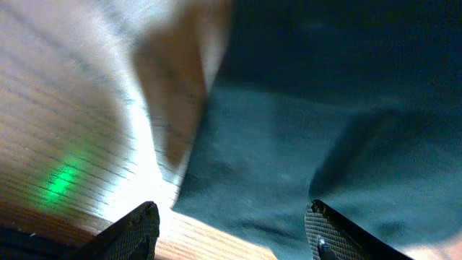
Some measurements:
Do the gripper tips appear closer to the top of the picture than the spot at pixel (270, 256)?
Yes.
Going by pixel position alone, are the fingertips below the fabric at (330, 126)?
Yes.
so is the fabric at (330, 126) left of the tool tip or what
No.
